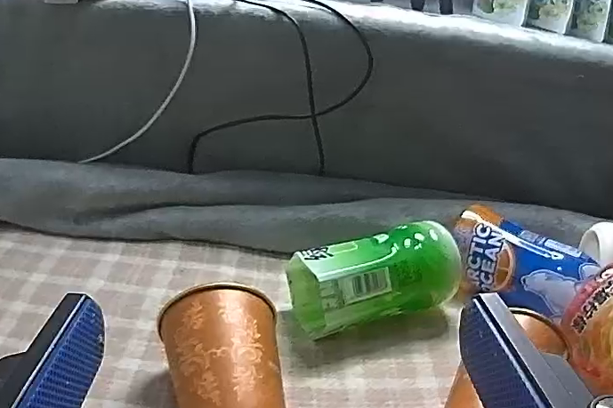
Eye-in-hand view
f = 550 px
- If the green bottle at (404, 270) tows the orange paper cup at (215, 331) behind it, which way is the pair heading in the image, right or left?
= right
- Suppose the image were accidentally flipped horizontally. Would the green bottle at (404, 270) then show up to the left or right of the orange paper cup?
= left
